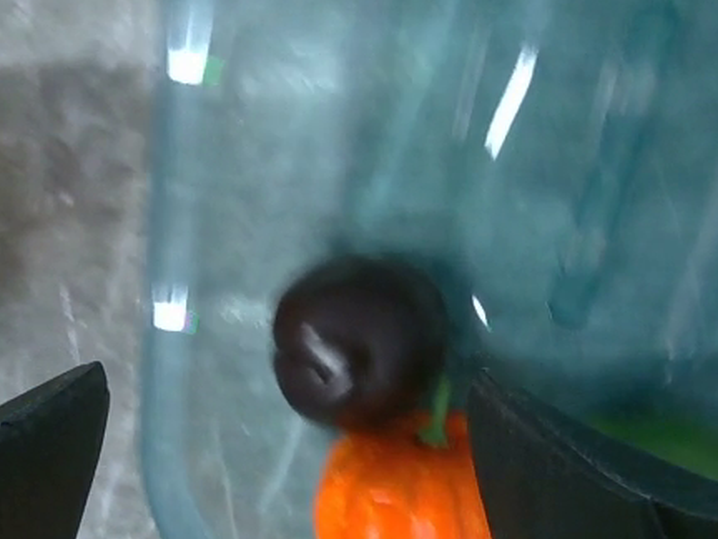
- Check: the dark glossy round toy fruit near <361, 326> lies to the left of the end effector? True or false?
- False
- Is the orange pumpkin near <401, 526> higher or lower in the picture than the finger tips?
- Lower
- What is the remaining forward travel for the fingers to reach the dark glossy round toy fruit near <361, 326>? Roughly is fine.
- 5 centimetres
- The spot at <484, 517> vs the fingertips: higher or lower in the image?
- Lower
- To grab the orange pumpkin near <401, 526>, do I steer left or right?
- Right
